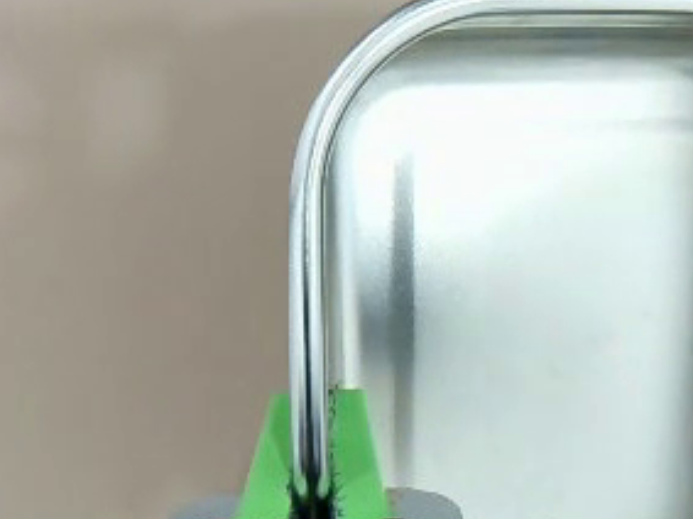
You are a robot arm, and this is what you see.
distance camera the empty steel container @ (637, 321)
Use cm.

29.8 centimeters.

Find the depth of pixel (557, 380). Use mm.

303 millimeters.

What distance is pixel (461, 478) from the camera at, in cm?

30.7 centimeters.

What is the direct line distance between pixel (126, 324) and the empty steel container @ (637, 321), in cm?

17.8 centimeters.

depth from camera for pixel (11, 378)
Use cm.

30.5 centimeters.

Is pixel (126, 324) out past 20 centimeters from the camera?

Yes.

